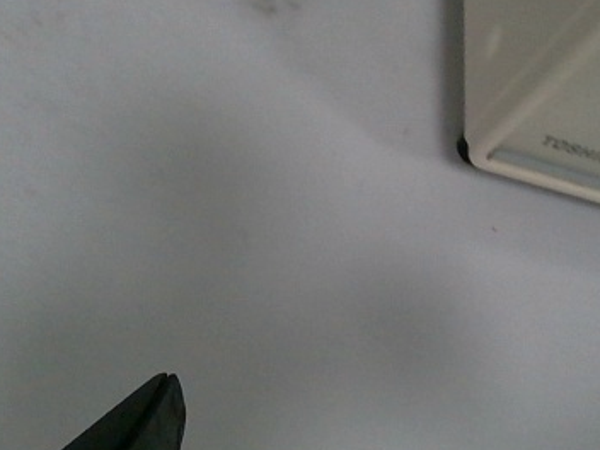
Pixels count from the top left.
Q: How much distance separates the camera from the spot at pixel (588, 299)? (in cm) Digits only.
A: 29.9
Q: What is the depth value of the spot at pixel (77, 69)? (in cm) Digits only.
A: 28.1
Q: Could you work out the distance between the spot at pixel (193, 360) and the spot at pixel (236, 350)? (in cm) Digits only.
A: 1.5
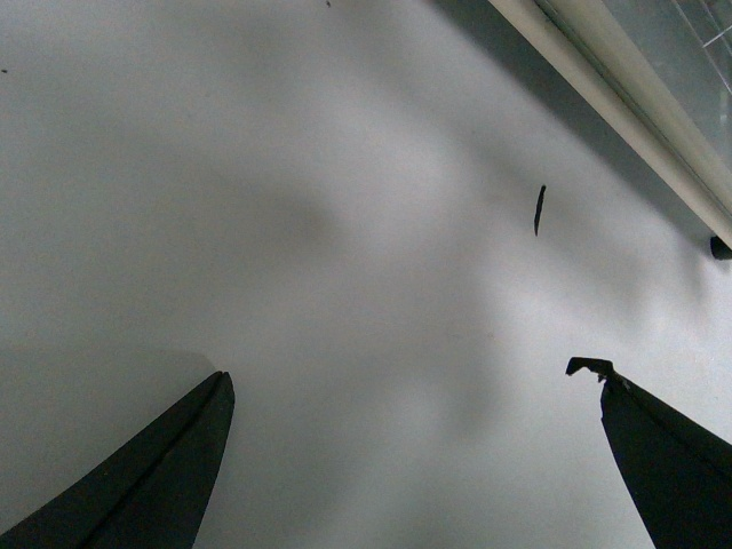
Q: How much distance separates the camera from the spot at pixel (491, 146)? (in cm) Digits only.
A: 16.5
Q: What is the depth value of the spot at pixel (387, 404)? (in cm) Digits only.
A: 12.7
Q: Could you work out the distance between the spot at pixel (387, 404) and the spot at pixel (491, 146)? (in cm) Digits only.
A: 9.9
